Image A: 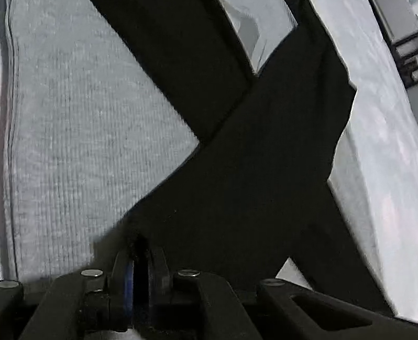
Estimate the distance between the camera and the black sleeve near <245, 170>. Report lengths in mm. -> Relative to the camera, the black sleeve near <245, 170> sits at a depth of 235 millimetres.
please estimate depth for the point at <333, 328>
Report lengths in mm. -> The point at <333, 328> sits 83 millimetres from the camera.
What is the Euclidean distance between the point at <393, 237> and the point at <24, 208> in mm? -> The 3D distance between the point at <393, 237> and the point at <24, 208> comes to 458 millimetres.
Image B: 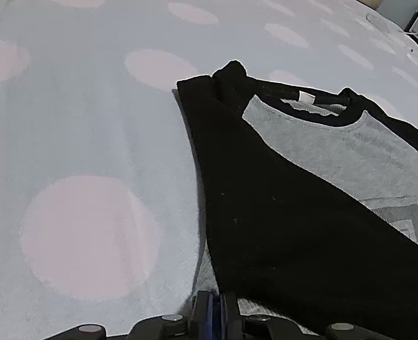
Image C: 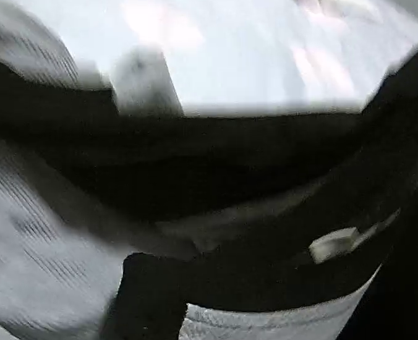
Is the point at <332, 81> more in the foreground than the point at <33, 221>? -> No
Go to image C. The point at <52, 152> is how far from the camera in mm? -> The range from the camera to the point at <52, 152> is 224 millimetres.
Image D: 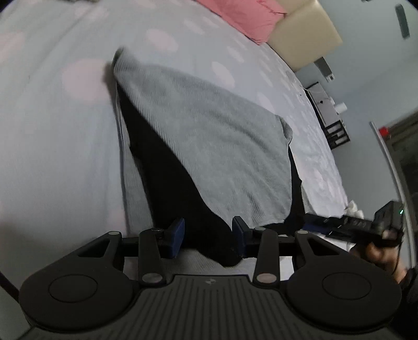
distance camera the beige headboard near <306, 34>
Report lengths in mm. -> The z-distance from the camera to the beige headboard near <306, 34> is 975 millimetres.
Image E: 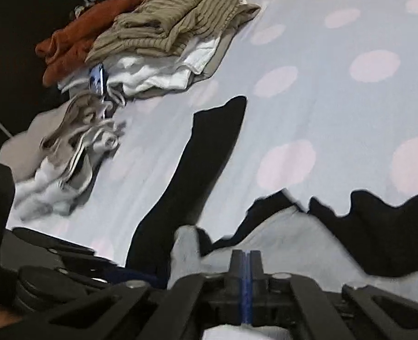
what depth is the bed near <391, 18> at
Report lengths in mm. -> From the lens, the bed near <391, 18> is about 462 millimetres away.
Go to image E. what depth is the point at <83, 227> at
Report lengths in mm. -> Along the camera's viewing axis, the point at <83, 227> is 524 millimetres out.
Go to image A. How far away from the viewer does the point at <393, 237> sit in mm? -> The point at <393, 237> appears at a camera distance of 463 millimetres.
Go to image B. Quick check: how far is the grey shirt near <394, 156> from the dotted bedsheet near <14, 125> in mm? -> The distance from the grey shirt near <394, 156> to the dotted bedsheet near <14, 125> is 340 millimetres.
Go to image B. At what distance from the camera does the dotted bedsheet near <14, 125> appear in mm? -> From where the picture was taken, the dotted bedsheet near <14, 125> is about 214 millimetres away.
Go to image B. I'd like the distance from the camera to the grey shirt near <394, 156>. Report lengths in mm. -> The distance from the camera to the grey shirt near <394, 156> is 355 millimetres.
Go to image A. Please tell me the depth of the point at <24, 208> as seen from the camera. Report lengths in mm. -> The range from the camera to the point at <24, 208> is 134 millimetres.
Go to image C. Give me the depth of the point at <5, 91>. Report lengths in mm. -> The camera depth at the point at <5, 91> is 215 millimetres.
